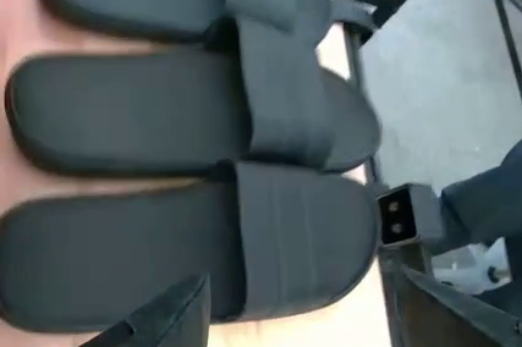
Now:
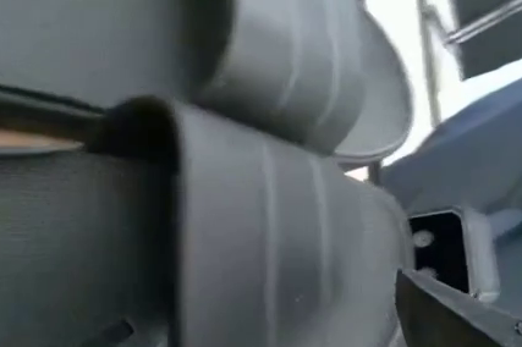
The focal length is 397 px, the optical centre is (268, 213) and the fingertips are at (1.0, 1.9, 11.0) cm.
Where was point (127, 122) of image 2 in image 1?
[218, 169]
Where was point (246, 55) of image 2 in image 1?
[261, 134]
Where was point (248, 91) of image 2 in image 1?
[266, 148]
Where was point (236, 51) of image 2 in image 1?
[256, 133]
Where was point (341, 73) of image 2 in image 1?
[316, 129]
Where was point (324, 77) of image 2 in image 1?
[303, 135]
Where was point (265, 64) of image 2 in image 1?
[271, 135]
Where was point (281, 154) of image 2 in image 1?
[284, 175]
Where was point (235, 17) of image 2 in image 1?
[254, 120]
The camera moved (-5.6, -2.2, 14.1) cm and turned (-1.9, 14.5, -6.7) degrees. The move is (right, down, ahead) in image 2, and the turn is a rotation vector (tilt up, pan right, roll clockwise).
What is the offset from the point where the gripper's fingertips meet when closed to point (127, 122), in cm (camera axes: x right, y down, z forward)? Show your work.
Match in image 1: (218, 169)
Lens distortion: small
With the camera's turn undone = (218, 169) rotated by (1.9, -14.5, 6.7) degrees = (117, 140)
Disparity in y = 140 - 122 = 18 px
Pixels from centre = 140 - 213 = -73 px
Depth = (focal length * move down - pixels from centre * move ahead) / disparity = (397 * (-2.2) - (-73) * 14.1) / 18 = (-873.4 - (-1029.3)) / 18 = 155.9 / 18 = 8.7 cm
Right of the camera = (x - centre x) * depth / focal length = (127 - 268) * 8.7 / 397 = -3.1 cm
Down from the camera = (y - centre y) * depth / focal length = (122 - 213) * 8.7 / 397 = -2.0 cm
Offset = (right, down, depth) - fingertips = (-3.1, -2.0, 8.7) - (1.0, 1.9, 11.0) = (-4.1, -3.9, -2.3) cm
Is that point where the fingertips would close? no
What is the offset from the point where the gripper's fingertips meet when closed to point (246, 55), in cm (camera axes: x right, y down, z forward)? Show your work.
Match in image 1: (261, 134)
Lens distortion: small
With the camera's turn undone = (261, 134) rotated by (1.9, -14.5, 6.7) degrees = (168, 111)
Disparity in x = 168 - 246 = -78 px
Pixels from centre = 168 - 268 = -100 px
Depth = (focal length * move right - pixels from centre * move ahead) / disparity = (397 * (-5.6) - (-100) * 14.1) / (-78) = (-2223.2 - (-1410)) / (-78) = -813.2 / (-78) = 10.4 cm
Right of the camera = (x - centre x) * depth / focal length = (246 - 268) * 10.4 / 397 = -0.6 cm
Down from the camera = (y - centre y) * depth / focal length = (55 - 213) * 10.4 / 397 = -4.1 cm
Offset = (right, down, depth) - fingertips = (-0.6, -4.1, 10.4) - (1.0, 1.9, 11.0) = (-1.6, -6.0, -0.6) cm
Is that point where the fingertips would close? no
